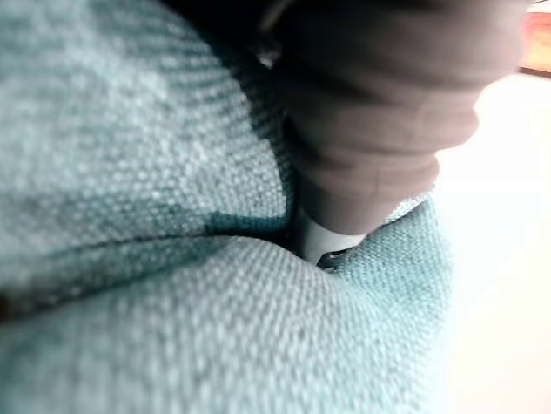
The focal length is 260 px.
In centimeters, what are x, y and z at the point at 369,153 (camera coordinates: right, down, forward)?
(2.1, -1.2, 5.8)

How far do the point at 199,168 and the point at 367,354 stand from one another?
6.1 cm

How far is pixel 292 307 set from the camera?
0.198 feet

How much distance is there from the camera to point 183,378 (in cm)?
4.7

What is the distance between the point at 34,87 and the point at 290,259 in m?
0.06

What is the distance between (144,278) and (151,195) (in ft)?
0.06

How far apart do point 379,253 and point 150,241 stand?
2.59 inches

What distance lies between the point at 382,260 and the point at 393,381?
0.03 meters

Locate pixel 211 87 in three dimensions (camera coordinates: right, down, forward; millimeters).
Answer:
(-15, -28, 62)

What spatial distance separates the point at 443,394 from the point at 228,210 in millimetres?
76

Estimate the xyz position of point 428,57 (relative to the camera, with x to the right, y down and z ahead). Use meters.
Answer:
(0.026, -0.026, 0.045)

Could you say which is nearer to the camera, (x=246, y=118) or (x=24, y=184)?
(x=24, y=184)

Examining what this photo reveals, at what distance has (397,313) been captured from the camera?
0.07 m

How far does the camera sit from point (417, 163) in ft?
0.20

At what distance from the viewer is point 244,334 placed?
0.05m

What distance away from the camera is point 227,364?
49 mm

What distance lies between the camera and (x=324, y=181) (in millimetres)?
66

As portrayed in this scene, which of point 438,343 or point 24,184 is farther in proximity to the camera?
point 438,343

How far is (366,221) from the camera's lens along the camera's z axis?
0.07 m

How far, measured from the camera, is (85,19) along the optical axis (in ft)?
0.15

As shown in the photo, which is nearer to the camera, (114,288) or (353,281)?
(114,288)
